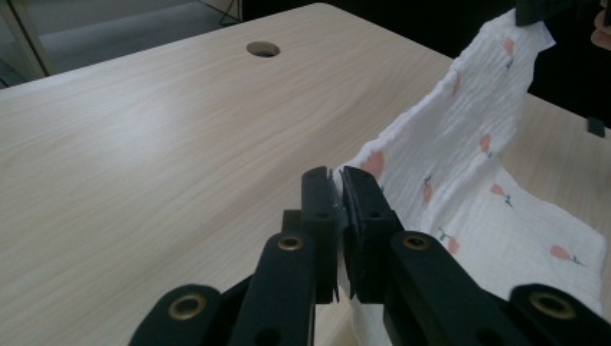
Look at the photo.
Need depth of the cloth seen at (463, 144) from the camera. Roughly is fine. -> 9 inches.
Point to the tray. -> No tray in this image.
